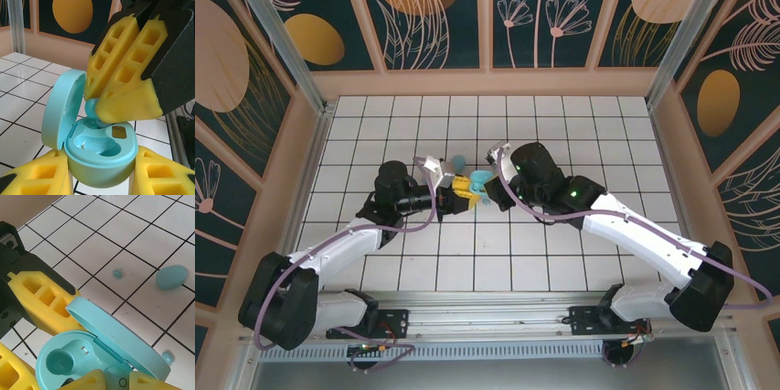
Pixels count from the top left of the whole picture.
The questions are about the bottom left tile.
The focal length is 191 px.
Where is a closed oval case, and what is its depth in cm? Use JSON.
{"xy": [172, 276], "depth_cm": 36.6}
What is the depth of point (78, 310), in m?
0.09
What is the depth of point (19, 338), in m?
0.39
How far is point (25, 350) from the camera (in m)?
0.38
